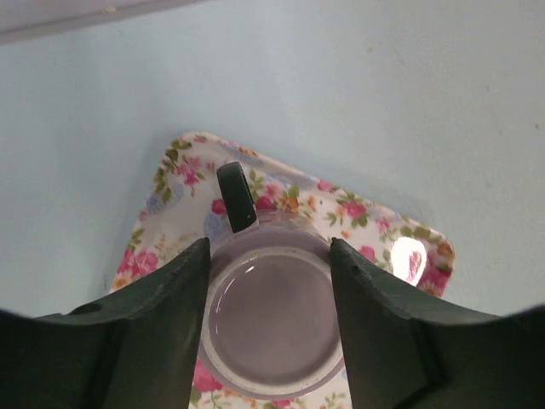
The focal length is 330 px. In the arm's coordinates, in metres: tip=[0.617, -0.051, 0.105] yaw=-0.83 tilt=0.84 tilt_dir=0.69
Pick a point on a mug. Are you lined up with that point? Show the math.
Mug: at (269, 345)
Where the gripper would land, going straight down: (271, 246)
Error right in the image ~ -0.002 m
Error up in the image ~ -0.042 m
Image right, in the arm's axes = (cos(yaw), sin(yaw)) = (cos(-0.83), sin(-0.83)) = (0.675, -0.738)
Image up, in the arm's axes = (-sin(yaw), cos(yaw)) = (0.738, 0.675)
Move = error right * image right + error up * image up = -0.002 * (0.675, -0.738) + (-0.042) * (0.738, 0.675) = (-0.032, -0.027) m
New position = tip + move = (0.617, -0.051) + (-0.032, -0.027) = (0.585, -0.078) m
Length of the move = sqrt((-0.032)**2 + (-0.027)**2) = 0.042 m
Lined up (within 0.02 m)? 0.042 >= 0.02, so no
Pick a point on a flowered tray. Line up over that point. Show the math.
Flowered tray: at (184, 210)
Where the gripper would land, going straight down: (271, 246)
Error right in the image ~ -0.058 m
Error up in the image ~ 0.012 m
Image right, in the arm's axes = (cos(yaw), sin(yaw)) = (cos(-0.83), sin(-0.83)) = (0.675, -0.738)
Image up, in the arm's axes = (-sin(yaw), cos(yaw)) = (0.738, 0.675)
Move = error right * image right + error up * image up = -0.058 * (0.675, -0.738) + 0.012 * (0.738, 0.675) = (-0.030, 0.051) m
New position = tip + move = (0.617, -0.051) + (-0.030, 0.051) = (0.587, 0.000) m
Length of the move = sqrt((-0.030)**2 + 0.051**2) = 0.059 m
Already lined up (within 0.02 m)? 0.059 >= 0.02, so no
